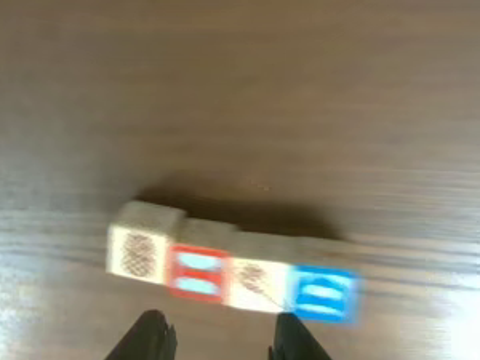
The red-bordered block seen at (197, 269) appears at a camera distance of 0.248m.
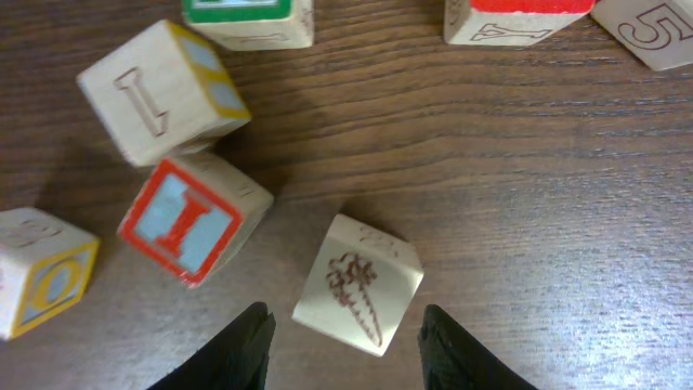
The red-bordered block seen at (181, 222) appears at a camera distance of 0.102m.
